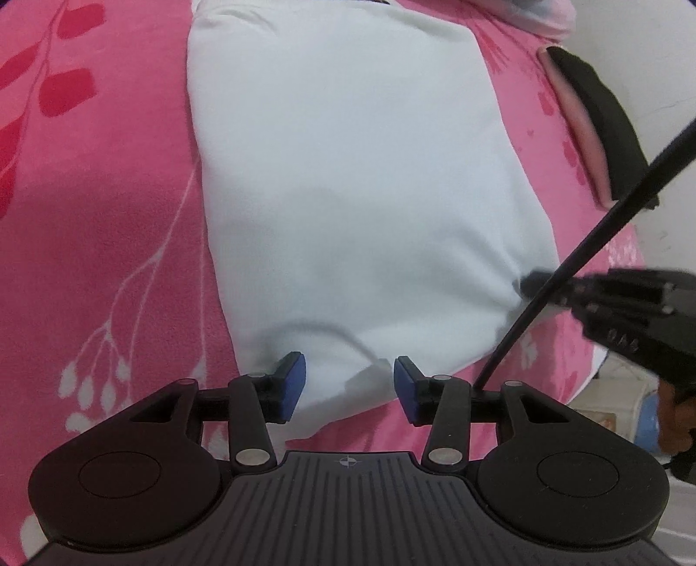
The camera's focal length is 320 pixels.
What's the camera depth reading for the spot at pixel x=256, y=253? Reply in plain English.
=> Somewhere near 148 mm.
What's the length of the vector from the spot at pixel x=256, y=253 to the spot at pixel x=610, y=247? Reply in plain English.
=> Best guess: 501 mm.
what depth is the spot at pixel x=610, y=247 at
Reply in plain English.
=> 380 mm.
What distance separates the pink floral bedspread at x=95, y=243 from the camera? Reply in plain English.
=> It's about 133 mm away.
How far back from the lens is the spot at pixel x=174, y=255? Reply in plain English.
=> 153 mm from the camera.
How far is the spot at pixel x=223, y=35 from the pink floral bedspread at x=95, y=243? Reply in plain English.
=> 140 mm
Is the spot at pixel x=165, y=405 or the spot at pixel x=221, y=365 the nearer one? Reply in plain English.
=> The spot at pixel x=165, y=405 is closer to the camera.
Give me the range from the camera to the spot at pixel x=223, y=35. Reply in plain English.
=> Roughly 140 mm.
